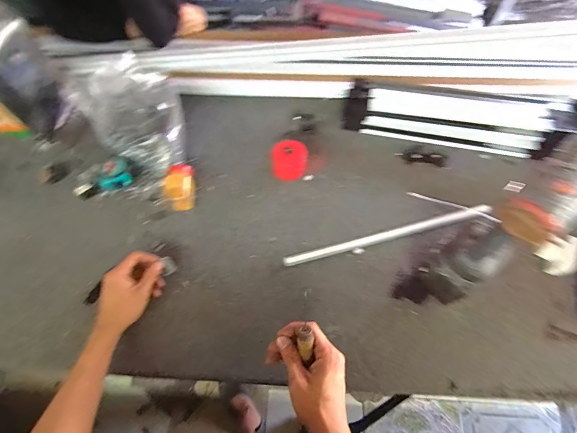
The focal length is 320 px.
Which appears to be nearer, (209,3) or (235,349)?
(235,349)

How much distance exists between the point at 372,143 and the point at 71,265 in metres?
0.674

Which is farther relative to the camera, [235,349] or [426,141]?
[426,141]

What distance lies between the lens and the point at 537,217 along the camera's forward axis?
31.4 centimetres

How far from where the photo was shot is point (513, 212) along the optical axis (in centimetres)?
32.9

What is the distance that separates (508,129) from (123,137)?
0.800 meters

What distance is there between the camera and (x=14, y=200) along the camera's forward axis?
714mm

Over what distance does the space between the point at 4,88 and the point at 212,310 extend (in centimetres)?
58.9

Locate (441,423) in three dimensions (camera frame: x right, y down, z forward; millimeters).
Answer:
(683, 920, 1445)

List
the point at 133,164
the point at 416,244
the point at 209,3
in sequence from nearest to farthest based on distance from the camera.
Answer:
the point at 416,244, the point at 133,164, the point at 209,3

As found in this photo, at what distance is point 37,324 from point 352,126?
0.737 metres

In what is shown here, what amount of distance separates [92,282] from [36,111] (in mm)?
412

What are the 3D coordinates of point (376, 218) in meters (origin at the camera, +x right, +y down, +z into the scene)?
(0.170, 0.004, 0.626)

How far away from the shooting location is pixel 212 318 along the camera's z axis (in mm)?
566

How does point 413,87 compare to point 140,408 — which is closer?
point 413,87

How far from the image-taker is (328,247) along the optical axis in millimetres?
607

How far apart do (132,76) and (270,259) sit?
473 millimetres

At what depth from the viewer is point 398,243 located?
1.995 feet

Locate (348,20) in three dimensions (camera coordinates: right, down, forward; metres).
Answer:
(0.319, -1.039, 1.723)

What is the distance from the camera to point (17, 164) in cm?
75.4

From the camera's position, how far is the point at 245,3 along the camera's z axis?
1.545m

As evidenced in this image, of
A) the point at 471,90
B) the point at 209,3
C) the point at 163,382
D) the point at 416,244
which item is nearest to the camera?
the point at 416,244

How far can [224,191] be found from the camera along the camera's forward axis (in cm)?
67.9
